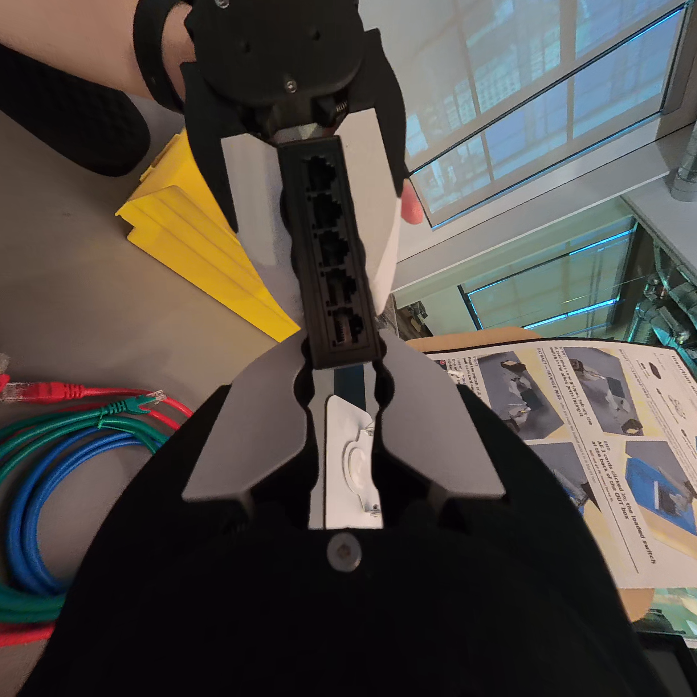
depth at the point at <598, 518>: 31 cm.
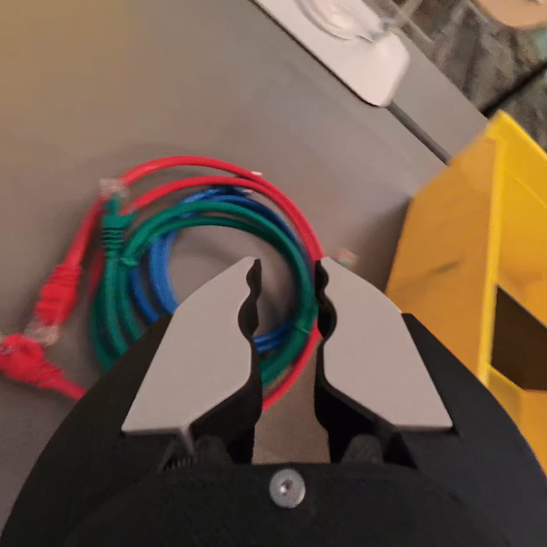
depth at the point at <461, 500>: 5 cm.
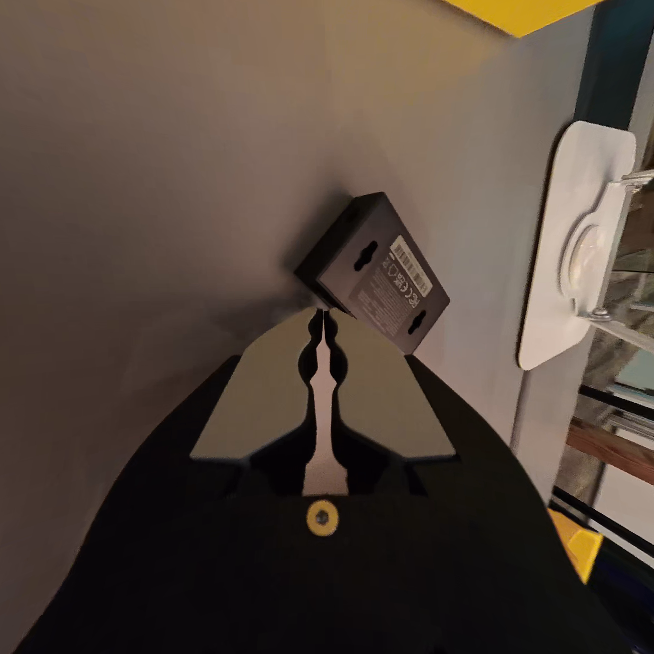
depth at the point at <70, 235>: 10 cm.
